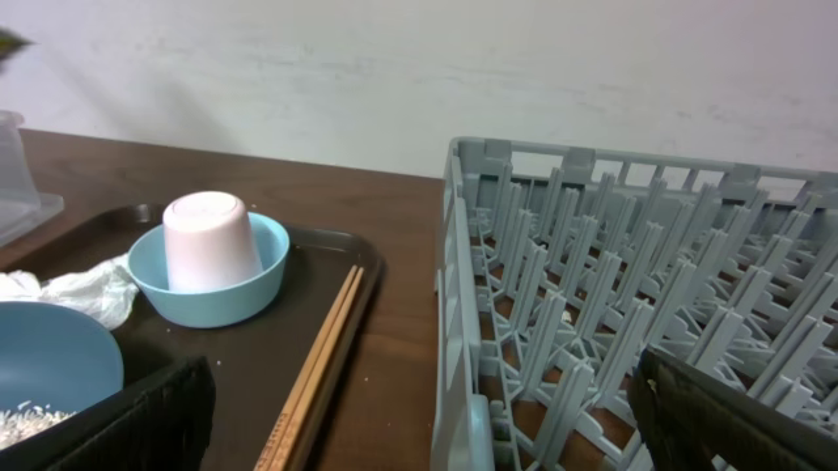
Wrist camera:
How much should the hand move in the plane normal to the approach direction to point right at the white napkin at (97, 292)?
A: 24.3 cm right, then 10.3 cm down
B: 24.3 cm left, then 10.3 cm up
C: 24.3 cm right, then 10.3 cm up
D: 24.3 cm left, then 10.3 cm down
D
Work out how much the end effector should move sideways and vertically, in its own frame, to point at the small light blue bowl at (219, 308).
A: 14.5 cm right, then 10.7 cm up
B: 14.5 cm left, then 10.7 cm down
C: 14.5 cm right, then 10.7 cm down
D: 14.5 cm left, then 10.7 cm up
B
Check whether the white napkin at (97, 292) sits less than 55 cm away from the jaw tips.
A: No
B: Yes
B
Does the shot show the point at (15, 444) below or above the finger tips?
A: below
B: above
A
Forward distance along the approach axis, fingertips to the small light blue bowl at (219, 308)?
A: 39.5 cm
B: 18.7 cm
B
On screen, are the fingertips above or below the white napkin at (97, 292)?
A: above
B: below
B
